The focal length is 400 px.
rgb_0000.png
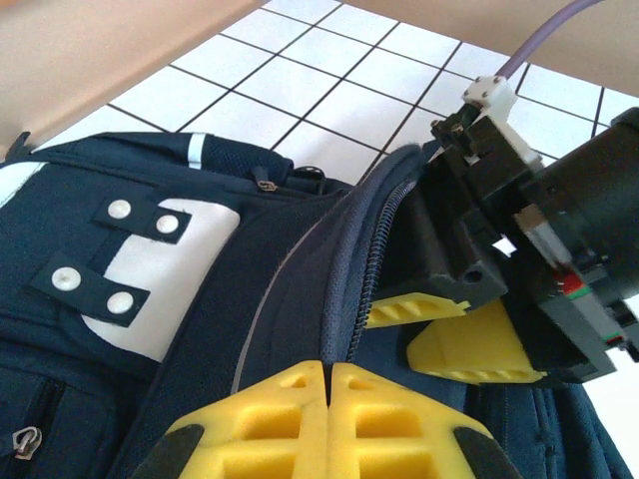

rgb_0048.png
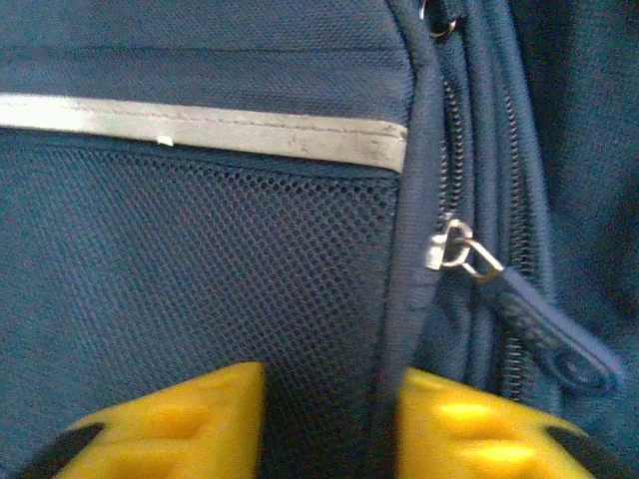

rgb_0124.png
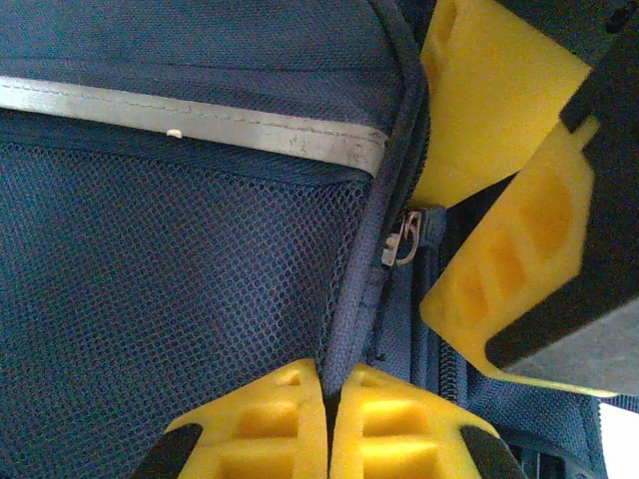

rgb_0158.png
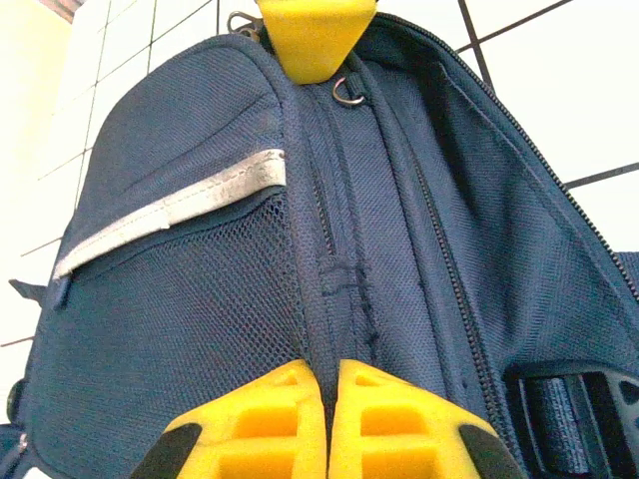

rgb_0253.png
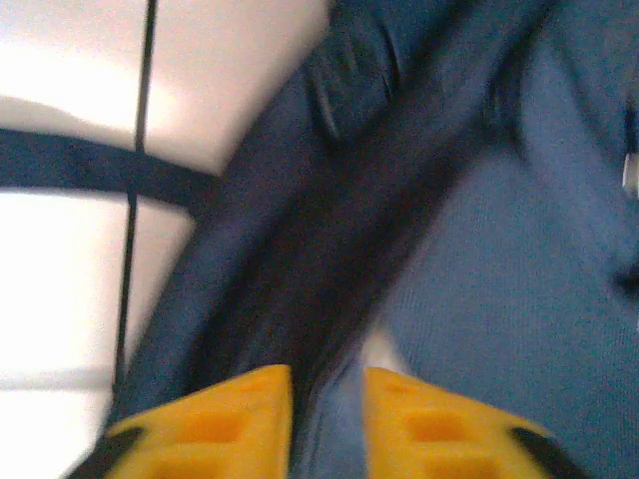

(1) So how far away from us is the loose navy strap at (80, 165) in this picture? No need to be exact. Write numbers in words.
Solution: Seventeen centimetres
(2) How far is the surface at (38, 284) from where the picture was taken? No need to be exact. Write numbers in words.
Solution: Seventeen centimetres
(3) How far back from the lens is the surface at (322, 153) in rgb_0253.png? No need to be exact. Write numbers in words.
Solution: Twenty centimetres
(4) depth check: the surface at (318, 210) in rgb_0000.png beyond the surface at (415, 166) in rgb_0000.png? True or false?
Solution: True
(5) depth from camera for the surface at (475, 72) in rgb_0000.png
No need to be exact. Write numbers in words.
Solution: Fifty-three centimetres
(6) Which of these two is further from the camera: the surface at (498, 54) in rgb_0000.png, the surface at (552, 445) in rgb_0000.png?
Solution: The surface at (498, 54) in rgb_0000.png
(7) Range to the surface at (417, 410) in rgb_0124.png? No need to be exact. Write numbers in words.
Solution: Seven centimetres
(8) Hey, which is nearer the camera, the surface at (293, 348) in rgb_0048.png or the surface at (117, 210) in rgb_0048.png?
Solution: The surface at (293, 348) in rgb_0048.png
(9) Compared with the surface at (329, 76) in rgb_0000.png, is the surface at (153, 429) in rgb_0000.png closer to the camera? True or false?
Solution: True
